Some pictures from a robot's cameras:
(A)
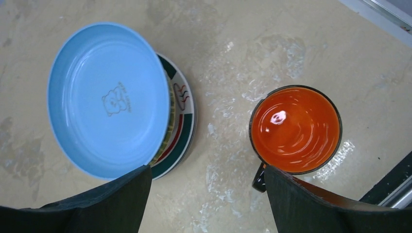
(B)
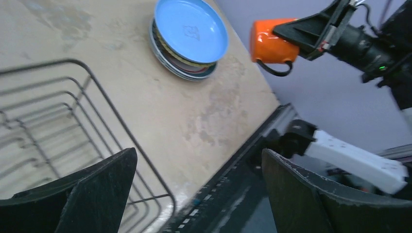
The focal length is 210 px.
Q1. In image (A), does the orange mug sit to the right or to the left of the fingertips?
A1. right

